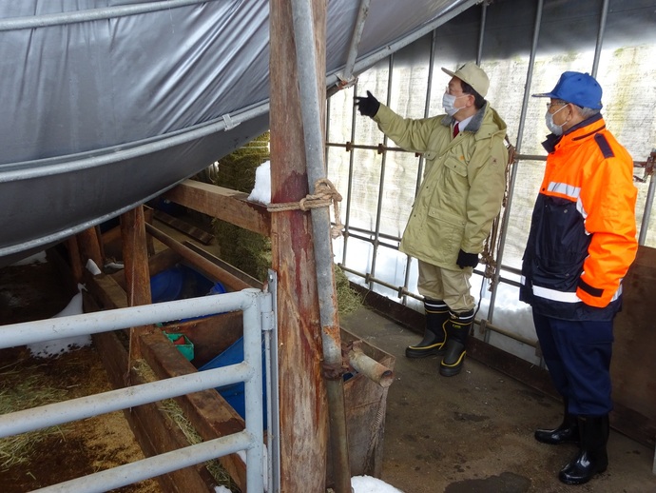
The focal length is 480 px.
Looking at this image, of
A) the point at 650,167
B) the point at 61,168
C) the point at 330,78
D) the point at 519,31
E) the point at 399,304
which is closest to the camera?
the point at 61,168

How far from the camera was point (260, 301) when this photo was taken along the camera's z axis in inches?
55.1

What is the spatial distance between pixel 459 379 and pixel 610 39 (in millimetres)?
2380

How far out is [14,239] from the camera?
1804 mm

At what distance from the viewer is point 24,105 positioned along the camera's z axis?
133 centimetres

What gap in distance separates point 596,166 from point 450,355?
1.84 m

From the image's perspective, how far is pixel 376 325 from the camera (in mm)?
4387

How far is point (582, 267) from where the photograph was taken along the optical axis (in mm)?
2246

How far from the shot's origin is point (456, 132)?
321cm

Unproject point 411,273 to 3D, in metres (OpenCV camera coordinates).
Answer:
(0.76, 0.25, 4.41)

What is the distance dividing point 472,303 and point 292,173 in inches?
98.1

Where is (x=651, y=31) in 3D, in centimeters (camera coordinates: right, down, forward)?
(177, -117, 263)

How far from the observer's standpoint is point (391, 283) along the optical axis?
4668 millimetres

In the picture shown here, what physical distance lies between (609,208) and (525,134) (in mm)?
1375

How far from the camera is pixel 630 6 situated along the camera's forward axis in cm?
271

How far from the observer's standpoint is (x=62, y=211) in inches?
69.3

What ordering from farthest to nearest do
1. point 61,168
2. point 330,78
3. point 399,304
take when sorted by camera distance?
point 399,304, point 330,78, point 61,168

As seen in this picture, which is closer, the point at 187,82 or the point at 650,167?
the point at 187,82

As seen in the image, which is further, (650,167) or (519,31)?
(519,31)

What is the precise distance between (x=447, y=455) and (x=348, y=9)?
2.33 meters

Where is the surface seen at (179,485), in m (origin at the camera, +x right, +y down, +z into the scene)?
(-0.73, 1.18, 2.37)

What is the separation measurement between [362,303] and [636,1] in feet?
10.5

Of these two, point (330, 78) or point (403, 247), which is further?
point (403, 247)
